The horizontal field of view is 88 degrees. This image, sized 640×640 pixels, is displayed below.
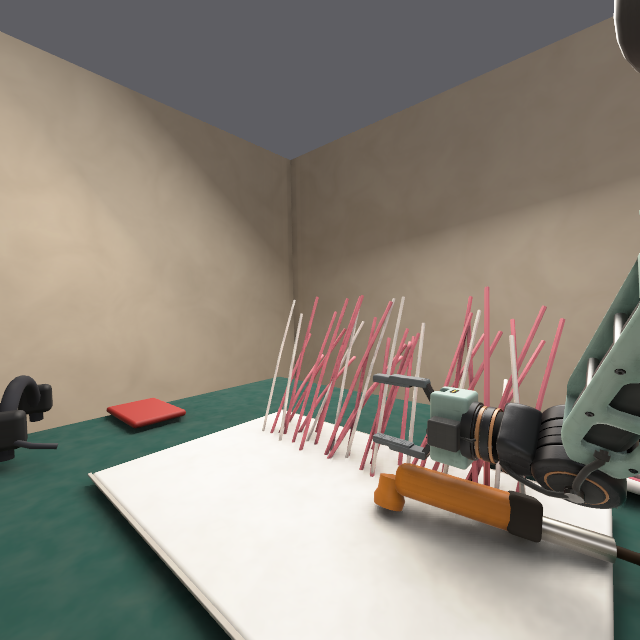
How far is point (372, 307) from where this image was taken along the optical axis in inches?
112.49

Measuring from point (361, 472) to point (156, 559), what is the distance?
32.2 cm

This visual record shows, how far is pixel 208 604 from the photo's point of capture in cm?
32.4

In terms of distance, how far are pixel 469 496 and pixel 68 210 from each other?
2549 mm

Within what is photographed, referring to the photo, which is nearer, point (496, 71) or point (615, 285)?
point (615, 285)

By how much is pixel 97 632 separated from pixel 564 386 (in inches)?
93.72

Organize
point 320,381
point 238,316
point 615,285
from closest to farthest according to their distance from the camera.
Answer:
point 320,381 → point 615,285 → point 238,316

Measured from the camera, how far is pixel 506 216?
7.065 feet

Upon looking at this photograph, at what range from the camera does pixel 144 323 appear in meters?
2.379

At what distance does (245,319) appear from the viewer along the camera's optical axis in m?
3.041

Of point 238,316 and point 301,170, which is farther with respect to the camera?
point 301,170

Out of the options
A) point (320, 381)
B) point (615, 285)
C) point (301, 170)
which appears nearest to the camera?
point (320, 381)

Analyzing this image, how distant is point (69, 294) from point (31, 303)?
0.623ft

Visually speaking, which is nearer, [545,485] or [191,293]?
[545,485]

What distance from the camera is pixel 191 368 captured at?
265.2 centimetres

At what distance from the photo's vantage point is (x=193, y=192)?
8.684 feet

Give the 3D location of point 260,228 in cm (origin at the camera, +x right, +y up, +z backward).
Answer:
(-57.1, 87.8, -315.8)

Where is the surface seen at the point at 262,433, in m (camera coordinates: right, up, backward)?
(-0.132, -0.261, -0.758)

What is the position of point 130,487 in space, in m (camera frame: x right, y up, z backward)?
(-0.309, -0.274, -0.537)

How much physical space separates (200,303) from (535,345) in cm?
244.4

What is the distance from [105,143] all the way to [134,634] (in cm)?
268.4

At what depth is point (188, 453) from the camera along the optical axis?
660mm

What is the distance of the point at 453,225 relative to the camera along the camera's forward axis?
93.62 inches
